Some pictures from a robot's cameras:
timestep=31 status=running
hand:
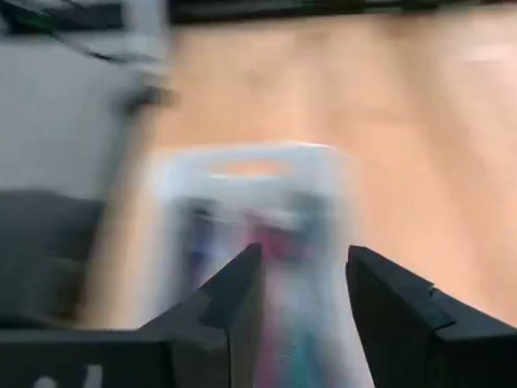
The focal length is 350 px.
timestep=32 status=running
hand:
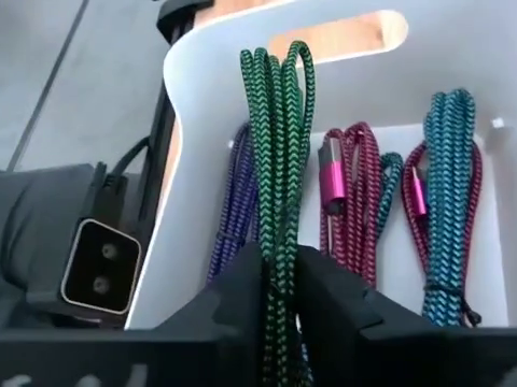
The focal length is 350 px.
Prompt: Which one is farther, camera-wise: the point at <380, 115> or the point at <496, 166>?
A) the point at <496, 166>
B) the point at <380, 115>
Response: B

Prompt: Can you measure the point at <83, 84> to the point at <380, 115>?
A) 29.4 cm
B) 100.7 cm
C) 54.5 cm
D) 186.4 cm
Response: D

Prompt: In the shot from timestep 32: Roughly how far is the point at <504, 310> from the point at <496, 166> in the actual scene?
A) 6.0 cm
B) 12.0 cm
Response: A

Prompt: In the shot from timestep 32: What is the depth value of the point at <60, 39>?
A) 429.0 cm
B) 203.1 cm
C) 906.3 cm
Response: B

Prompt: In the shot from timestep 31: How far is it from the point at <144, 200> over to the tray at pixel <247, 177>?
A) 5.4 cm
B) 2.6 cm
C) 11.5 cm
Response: C

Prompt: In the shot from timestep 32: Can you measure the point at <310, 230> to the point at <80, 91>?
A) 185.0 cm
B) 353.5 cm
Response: A

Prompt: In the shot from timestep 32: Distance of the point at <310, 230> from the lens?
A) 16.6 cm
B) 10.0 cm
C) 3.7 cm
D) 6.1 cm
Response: A

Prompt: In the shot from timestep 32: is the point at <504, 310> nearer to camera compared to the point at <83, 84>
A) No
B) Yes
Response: B

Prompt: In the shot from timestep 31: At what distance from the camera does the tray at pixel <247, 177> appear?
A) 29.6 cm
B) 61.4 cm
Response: A

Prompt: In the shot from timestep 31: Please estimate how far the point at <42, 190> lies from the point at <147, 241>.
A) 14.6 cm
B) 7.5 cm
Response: A

